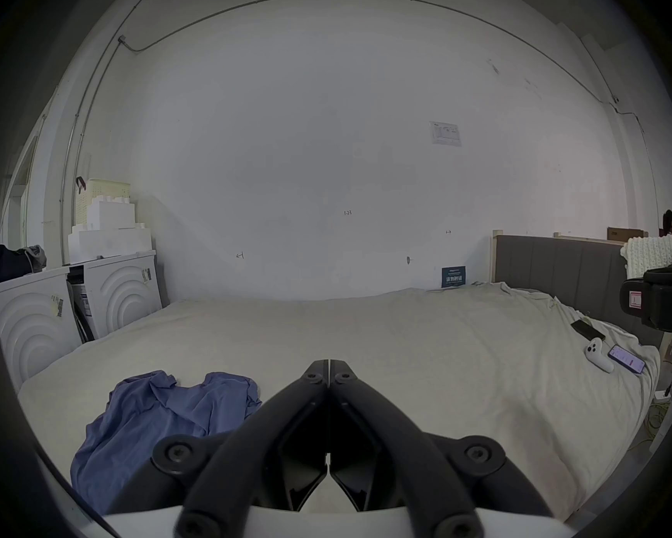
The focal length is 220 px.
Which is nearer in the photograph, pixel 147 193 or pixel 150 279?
pixel 150 279

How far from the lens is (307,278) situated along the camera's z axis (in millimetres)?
1230

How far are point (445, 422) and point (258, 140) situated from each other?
1.476 m

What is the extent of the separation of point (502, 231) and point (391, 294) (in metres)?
0.838

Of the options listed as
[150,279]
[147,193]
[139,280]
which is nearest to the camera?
[139,280]

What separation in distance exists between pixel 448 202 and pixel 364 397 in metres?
1.367

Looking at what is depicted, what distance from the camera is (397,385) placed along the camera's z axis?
441 millimetres

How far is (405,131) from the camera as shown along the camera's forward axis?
1108 mm

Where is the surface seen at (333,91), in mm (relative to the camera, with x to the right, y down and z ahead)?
(-3, -1089, 1055)

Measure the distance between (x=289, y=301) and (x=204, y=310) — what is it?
44.6 cm

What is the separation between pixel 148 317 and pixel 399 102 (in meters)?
1.864

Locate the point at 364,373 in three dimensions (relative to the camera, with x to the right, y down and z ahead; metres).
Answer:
(0.072, 0.257, 0.499)

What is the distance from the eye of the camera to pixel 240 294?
1238 millimetres

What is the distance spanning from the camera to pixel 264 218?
118.0 cm

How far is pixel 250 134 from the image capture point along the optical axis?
3.595 feet

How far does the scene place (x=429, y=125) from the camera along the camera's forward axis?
1.098m

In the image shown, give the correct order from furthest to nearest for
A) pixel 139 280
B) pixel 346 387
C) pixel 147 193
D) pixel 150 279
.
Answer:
pixel 147 193 → pixel 150 279 → pixel 139 280 → pixel 346 387

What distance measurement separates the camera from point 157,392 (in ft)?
1.117

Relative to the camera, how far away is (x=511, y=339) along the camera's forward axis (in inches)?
20.55

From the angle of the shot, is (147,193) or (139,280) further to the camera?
(147,193)

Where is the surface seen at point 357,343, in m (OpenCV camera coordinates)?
(0.067, 0.230, 0.648)

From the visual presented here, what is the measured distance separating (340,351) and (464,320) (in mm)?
482

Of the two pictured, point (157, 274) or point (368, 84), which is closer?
point (368, 84)
